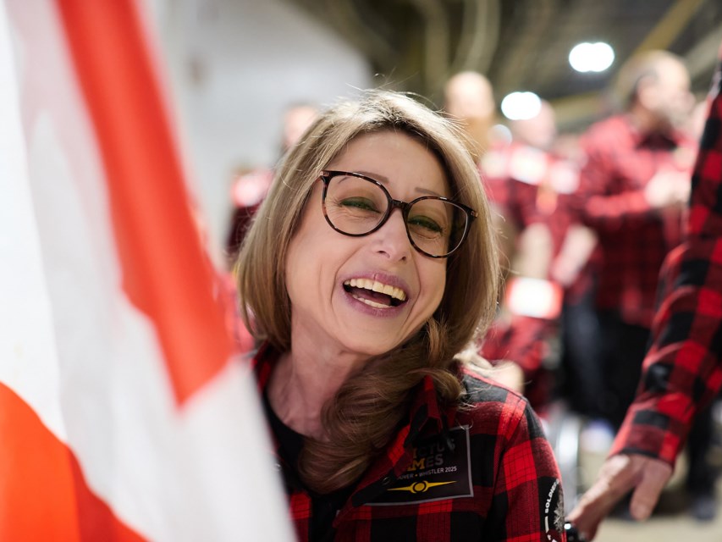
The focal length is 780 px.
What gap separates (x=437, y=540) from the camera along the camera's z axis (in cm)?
119

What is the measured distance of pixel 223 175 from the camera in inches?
257

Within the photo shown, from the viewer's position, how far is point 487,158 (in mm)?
3651

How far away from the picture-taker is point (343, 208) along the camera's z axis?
1.26 metres

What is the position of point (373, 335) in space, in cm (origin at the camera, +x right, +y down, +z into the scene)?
(2, 10, 123)

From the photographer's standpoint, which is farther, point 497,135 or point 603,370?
point 497,135

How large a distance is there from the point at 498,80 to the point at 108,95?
1635 centimetres

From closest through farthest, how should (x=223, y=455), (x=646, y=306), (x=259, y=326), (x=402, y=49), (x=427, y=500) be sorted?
(x=223, y=455) < (x=427, y=500) < (x=259, y=326) < (x=646, y=306) < (x=402, y=49)

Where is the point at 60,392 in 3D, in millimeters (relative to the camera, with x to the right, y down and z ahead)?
(-325, 131, 843)

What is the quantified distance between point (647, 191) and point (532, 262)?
1.96 ft

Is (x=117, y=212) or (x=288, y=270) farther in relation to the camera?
(x=288, y=270)

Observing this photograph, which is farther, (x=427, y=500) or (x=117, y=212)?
(x=427, y=500)

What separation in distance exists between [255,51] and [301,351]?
6.33 meters

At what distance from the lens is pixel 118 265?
0.81 m

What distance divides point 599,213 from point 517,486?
2623mm

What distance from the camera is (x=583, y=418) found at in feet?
12.1

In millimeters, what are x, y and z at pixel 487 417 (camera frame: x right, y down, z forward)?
(203, 237, 1264)

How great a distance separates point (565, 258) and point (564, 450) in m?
1.09

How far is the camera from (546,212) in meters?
4.01

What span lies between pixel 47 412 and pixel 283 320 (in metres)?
0.65

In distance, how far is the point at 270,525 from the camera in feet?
2.54

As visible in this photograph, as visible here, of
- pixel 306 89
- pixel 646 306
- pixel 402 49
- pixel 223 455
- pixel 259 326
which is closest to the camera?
pixel 223 455

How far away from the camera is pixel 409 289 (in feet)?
4.07
